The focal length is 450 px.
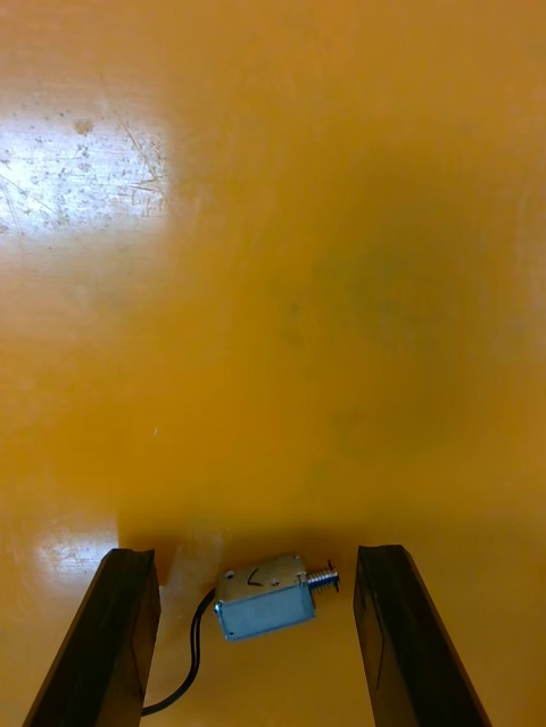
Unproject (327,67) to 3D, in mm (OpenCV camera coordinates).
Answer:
(12, -53, 83)

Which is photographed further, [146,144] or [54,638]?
[54,638]

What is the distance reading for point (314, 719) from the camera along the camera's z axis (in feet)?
0.39

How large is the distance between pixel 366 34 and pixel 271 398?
73 millimetres

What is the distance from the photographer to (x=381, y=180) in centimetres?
8.8

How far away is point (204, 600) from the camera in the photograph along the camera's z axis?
0.354ft

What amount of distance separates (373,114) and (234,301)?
0.04 m

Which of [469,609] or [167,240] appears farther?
[469,609]

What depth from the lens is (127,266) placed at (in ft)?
0.29

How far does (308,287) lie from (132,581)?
0.225 ft

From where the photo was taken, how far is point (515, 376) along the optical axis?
3.88 inches

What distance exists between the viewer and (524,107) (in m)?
0.09

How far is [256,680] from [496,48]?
0.15 metres

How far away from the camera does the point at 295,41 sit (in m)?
0.08

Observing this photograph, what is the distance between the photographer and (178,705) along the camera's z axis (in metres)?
0.12

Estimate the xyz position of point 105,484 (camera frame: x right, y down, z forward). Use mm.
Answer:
(-35, 30, 100)

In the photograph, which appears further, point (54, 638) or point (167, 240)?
point (54, 638)

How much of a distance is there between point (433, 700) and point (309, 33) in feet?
0.37

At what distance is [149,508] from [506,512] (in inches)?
3.34

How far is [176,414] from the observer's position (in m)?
0.10

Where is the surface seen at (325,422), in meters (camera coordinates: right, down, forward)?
(0.014, 0.015, 0.099)
